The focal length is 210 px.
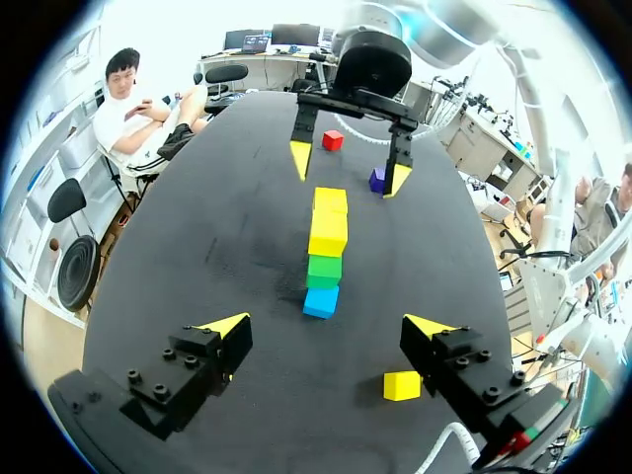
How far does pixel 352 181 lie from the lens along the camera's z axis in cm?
35.4

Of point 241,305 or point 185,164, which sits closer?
point 241,305

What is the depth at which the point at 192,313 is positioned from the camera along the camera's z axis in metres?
0.191

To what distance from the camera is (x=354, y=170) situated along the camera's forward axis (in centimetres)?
37.3

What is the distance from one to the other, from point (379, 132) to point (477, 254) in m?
0.390

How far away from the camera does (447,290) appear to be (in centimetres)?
26.6

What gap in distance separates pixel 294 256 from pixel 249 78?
3118 millimetres

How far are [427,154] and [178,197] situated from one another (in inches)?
22.98

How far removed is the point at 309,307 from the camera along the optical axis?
19.7 cm

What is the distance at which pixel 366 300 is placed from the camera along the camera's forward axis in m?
0.240

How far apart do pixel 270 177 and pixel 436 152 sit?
1.599 ft

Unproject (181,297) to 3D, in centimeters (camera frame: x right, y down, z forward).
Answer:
(-17.1, 6.7, 19.7)

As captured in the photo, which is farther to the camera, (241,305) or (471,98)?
(471,98)

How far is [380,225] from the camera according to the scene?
309 millimetres

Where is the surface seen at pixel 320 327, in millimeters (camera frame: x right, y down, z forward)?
(-6, 94, 215)

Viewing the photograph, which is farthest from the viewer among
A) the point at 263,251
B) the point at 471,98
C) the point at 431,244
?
the point at 471,98

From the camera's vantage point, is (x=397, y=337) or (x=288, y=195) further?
(x=288, y=195)

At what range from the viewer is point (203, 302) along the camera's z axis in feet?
0.662

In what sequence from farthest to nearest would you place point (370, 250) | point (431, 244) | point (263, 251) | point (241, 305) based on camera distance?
point (431, 244), point (370, 250), point (263, 251), point (241, 305)

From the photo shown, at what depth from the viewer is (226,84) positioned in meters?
1.663

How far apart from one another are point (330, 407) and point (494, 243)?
2.070m

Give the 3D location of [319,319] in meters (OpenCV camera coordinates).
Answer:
(-0.007, 0.086, 0.219)
